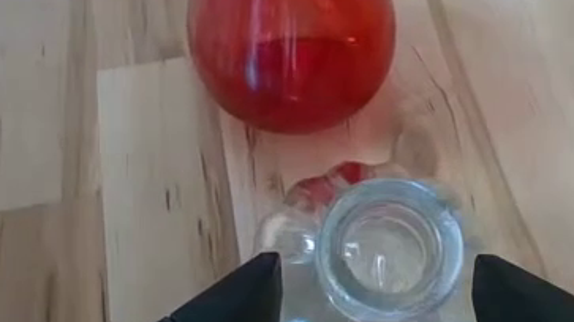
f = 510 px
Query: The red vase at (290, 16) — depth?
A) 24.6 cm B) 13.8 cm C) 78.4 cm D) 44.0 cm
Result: B
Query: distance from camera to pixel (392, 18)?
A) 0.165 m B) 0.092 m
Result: A
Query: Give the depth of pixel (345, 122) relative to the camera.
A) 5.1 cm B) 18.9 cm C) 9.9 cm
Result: B
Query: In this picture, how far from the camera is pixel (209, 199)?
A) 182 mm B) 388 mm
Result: A
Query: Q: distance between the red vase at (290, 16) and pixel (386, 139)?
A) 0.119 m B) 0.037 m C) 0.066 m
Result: C
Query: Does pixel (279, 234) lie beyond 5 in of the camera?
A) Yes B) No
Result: A
